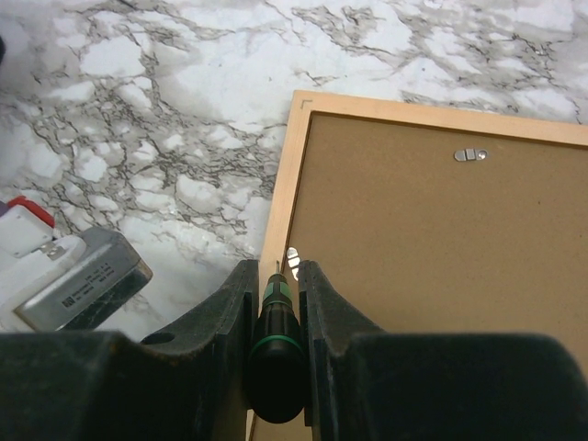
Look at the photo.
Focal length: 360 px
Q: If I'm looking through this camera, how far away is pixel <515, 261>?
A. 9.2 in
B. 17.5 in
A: A
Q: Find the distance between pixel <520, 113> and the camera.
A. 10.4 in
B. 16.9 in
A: A
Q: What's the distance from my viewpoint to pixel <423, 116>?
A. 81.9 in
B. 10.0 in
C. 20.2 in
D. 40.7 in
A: B
